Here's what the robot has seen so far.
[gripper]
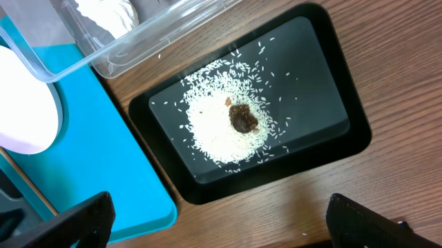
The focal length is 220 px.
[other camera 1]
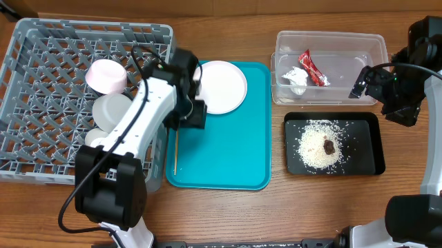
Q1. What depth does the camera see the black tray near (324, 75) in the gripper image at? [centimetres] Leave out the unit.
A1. 28.1

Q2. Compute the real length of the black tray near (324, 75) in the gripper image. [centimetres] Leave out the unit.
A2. 28.5

